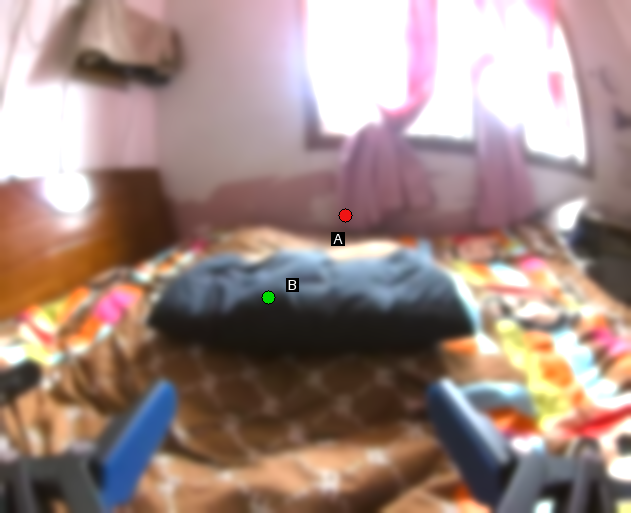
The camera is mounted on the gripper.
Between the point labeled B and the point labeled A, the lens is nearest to the point labeled B.
